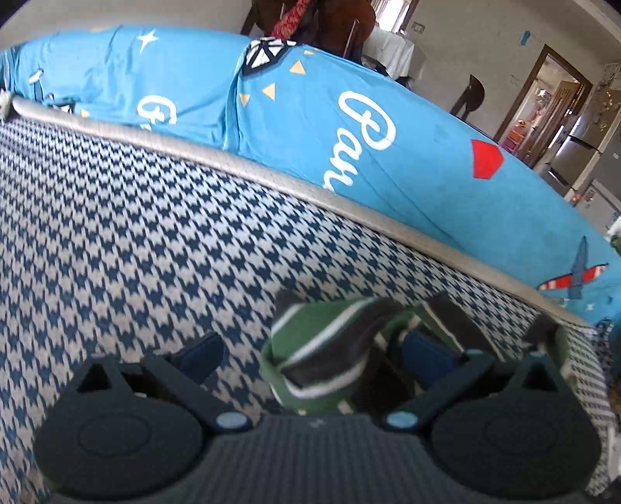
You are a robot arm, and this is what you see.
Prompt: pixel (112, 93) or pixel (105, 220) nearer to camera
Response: Pixel (105, 220), I think.

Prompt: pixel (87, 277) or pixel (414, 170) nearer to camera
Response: Pixel (87, 277), I think.

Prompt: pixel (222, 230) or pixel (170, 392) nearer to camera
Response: Pixel (170, 392), I think.

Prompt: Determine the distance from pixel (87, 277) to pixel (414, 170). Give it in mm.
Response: Around 387 millimetres.

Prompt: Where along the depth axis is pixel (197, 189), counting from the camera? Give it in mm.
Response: About 304 millimetres from the camera.

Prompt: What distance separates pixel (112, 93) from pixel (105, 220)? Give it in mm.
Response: Close to 268 millimetres.

